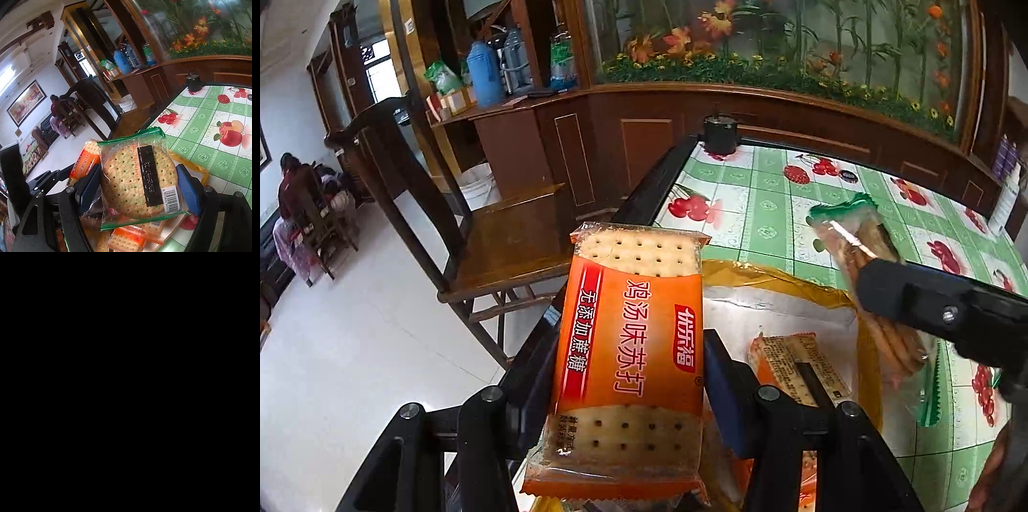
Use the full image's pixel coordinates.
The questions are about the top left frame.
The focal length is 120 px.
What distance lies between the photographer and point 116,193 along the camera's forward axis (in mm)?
95

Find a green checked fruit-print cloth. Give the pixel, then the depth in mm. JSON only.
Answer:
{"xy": [232, 155], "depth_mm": 159}

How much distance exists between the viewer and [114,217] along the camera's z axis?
8.3cm

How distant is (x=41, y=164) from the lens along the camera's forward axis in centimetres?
303.2

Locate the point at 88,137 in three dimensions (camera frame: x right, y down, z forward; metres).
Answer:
(-0.789, 0.234, 2.429)

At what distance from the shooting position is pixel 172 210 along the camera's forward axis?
0.076 meters

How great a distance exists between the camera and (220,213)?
0.101m

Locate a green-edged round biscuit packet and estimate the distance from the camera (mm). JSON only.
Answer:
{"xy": [138, 178], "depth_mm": 99}

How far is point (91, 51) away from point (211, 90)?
1.947 meters

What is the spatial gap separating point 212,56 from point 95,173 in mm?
1130

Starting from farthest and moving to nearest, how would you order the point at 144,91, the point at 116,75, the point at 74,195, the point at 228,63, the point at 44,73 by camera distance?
the point at 44,73 > the point at 116,75 > the point at 144,91 > the point at 228,63 > the point at 74,195

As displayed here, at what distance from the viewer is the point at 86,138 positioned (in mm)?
2448

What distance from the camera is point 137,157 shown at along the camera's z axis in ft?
0.363

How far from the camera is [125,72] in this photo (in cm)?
151.6

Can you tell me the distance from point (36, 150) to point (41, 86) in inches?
96.28

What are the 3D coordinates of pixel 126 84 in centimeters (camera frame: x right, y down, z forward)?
(0.7, -56.3, 156.9)

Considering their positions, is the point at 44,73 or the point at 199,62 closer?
the point at 199,62

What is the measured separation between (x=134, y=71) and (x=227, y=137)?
1.386m

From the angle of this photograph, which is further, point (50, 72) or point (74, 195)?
point (50, 72)
